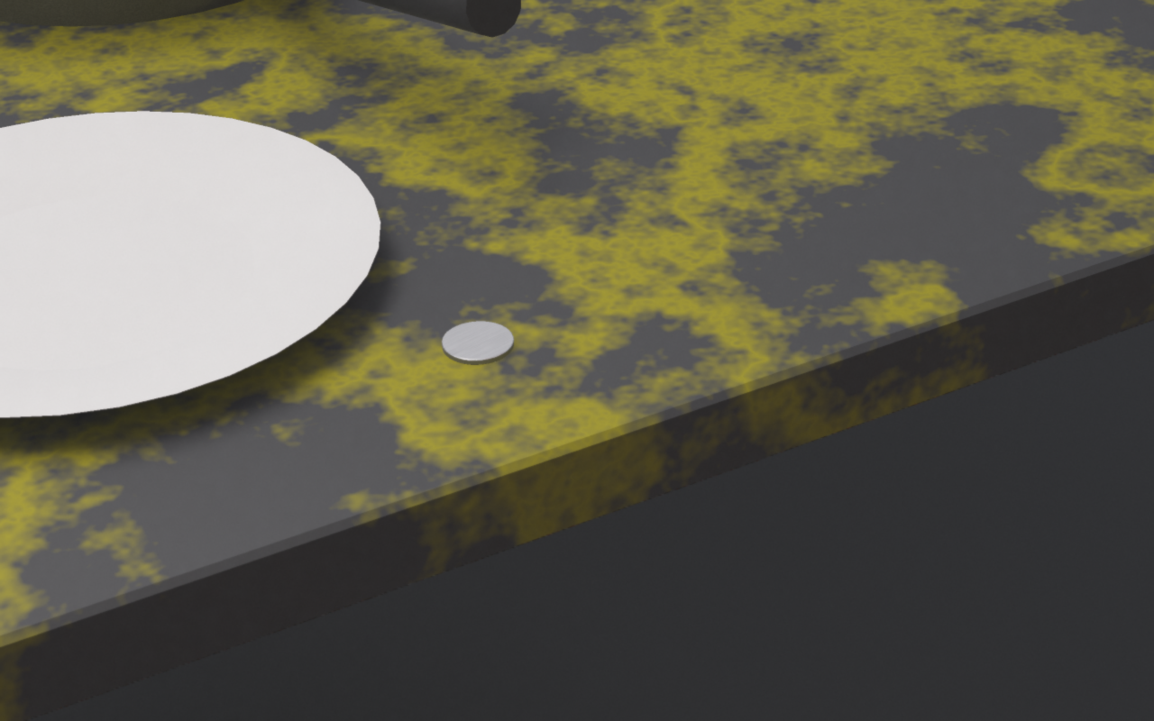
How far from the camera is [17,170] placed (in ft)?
2.558

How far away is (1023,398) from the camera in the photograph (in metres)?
2.248

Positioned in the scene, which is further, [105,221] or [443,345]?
[105,221]

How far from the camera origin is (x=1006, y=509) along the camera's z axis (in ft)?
6.881

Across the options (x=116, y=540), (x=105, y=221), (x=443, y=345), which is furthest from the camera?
(x=105, y=221)

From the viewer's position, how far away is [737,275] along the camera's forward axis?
729 mm

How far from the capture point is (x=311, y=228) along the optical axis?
0.739 metres

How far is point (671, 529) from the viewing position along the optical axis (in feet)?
6.844

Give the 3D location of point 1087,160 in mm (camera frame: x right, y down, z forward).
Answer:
(175, -69, 786)

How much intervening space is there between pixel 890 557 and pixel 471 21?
136.2 centimetres

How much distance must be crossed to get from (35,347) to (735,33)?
315mm

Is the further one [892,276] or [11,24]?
[11,24]

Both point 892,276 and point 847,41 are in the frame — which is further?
point 847,41

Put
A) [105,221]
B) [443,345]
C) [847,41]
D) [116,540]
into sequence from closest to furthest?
[116,540], [443,345], [105,221], [847,41]

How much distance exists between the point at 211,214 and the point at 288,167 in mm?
31

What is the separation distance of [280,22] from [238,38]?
21 mm

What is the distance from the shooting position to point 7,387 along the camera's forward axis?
0.665 meters

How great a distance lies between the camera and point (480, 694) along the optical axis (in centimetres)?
190.4

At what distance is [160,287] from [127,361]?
46 millimetres

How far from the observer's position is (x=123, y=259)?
740 mm

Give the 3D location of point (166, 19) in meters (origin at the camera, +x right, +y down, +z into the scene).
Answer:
(-0.162, -0.135, 0.906)

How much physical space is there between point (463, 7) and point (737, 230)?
11.5cm

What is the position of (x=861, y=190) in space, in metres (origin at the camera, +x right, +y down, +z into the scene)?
(0.096, -0.057, 0.773)
